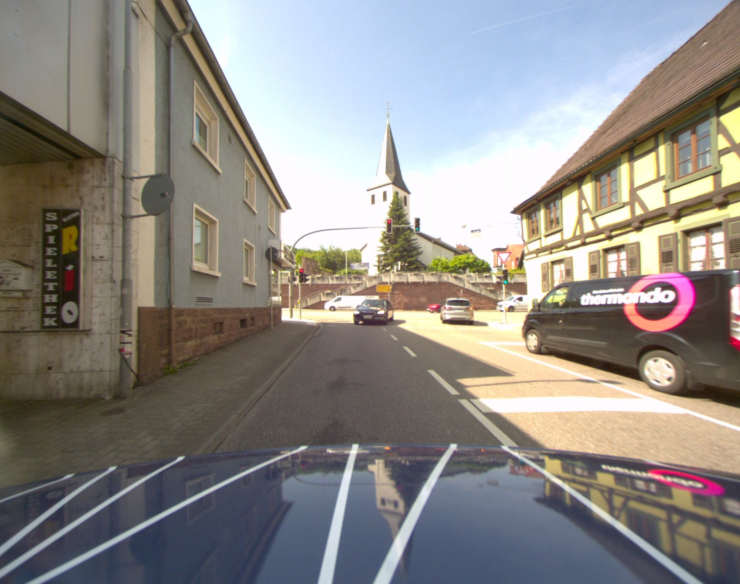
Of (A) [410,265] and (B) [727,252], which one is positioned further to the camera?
(A) [410,265]

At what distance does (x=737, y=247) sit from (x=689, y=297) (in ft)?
15.6

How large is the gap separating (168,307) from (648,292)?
336 inches

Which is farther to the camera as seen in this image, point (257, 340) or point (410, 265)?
point (410, 265)

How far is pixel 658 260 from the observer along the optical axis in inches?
360

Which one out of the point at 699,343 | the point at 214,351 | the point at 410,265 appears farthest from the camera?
the point at 410,265

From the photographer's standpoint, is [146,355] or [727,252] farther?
[727,252]

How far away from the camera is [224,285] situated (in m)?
7.88

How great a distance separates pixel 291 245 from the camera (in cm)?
1887

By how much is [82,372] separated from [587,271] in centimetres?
1476

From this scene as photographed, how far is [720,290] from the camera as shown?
4260 mm

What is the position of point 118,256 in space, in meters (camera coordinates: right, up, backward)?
(-3.68, 0.51, -4.05)

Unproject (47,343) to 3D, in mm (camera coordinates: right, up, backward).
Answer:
(-3715, -592, -3127)

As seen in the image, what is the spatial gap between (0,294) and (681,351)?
28.9 feet

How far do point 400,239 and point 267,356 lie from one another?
134 ft

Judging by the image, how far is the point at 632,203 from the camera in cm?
983

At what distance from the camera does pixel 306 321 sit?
1822cm

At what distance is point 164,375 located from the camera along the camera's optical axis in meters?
4.98

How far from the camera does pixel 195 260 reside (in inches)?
260

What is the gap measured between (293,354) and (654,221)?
11.4 meters

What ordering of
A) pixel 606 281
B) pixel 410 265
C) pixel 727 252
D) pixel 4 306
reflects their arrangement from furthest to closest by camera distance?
pixel 410 265, pixel 606 281, pixel 727 252, pixel 4 306

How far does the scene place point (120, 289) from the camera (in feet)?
13.3

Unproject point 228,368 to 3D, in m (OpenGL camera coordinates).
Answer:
(-3.10, -1.65, -6.10)
